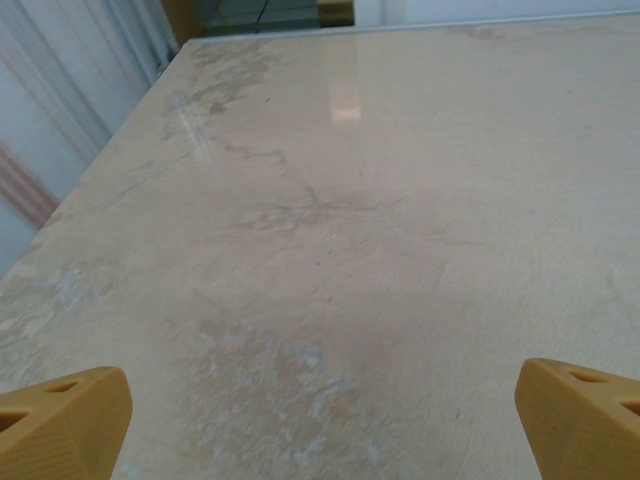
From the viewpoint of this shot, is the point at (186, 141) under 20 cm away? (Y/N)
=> N.
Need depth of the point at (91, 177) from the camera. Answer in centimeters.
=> About 32.1 cm from the camera.
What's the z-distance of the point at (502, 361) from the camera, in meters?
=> About 0.181 m from the camera.
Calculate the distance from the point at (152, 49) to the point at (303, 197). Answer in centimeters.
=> Looks like 35.3 cm.
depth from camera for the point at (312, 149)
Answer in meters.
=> About 0.300 m.
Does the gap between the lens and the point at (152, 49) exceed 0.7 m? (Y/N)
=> N.
